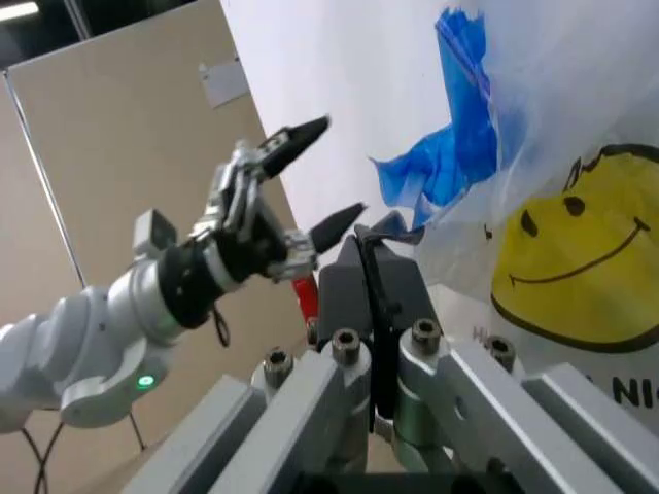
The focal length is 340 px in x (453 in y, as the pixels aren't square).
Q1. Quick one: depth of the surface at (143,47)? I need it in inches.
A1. 83

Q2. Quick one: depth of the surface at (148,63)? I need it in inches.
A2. 84

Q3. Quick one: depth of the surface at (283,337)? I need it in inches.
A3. 95

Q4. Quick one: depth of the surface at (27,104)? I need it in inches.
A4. 76

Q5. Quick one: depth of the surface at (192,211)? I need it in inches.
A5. 86

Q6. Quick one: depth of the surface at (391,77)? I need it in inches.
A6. 19

